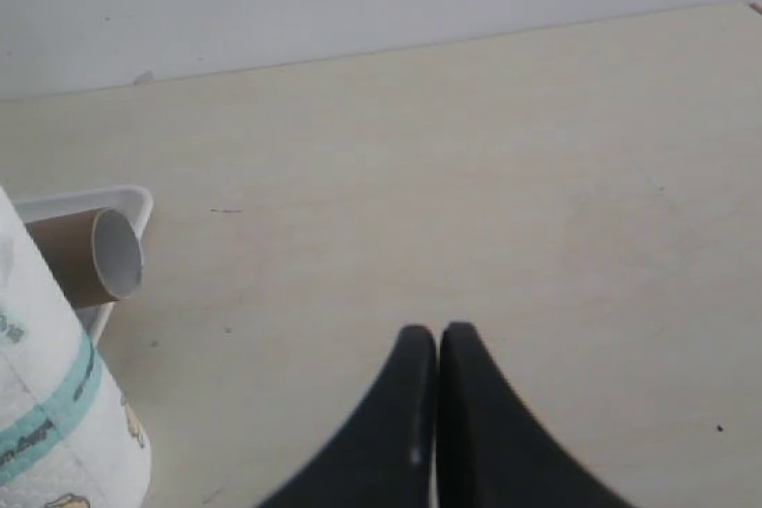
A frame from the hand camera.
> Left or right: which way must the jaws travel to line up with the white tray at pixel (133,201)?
I'm going with left.
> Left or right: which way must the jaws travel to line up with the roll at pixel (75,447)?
I'm going with left.
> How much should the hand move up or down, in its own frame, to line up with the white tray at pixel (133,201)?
You'd move 10.6 cm down.
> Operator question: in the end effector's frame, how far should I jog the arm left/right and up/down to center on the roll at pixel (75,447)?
The gripper should go 13.8 cm left and 11.1 cm down.
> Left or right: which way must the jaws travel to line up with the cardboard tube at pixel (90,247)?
I'm going with left.
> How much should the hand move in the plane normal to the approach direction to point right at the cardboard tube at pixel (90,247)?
You'd move 18.2 cm left and 8.3 cm down.
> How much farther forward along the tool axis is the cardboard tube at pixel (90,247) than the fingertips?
Around 23.1 cm to go.
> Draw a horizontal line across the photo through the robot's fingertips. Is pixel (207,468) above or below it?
In the photo, pixel (207,468) is below the robot's fingertips.
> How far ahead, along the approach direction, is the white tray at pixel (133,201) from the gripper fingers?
Around 35.6 cm to go.
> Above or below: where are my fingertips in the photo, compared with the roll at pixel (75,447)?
The fingertips appear above the roll at pixel (75,447) in the photo.
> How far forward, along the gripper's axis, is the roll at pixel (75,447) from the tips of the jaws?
Around 11.2 cm forward.
